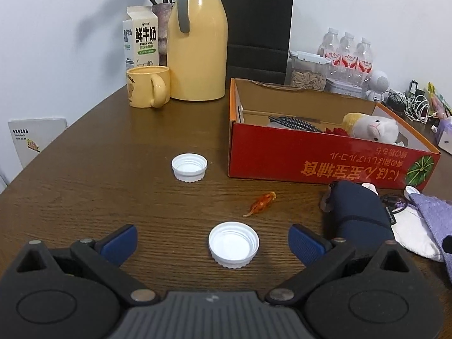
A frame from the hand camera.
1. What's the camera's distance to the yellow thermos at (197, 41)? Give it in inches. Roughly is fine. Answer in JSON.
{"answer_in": 18}
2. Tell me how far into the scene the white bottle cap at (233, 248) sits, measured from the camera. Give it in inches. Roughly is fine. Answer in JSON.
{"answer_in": 7}
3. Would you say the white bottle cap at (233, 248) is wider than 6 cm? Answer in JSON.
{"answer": false}
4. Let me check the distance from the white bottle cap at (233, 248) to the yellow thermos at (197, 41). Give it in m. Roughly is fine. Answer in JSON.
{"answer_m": 0.42}
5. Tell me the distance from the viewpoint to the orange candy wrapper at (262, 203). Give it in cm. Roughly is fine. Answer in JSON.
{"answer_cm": 23}
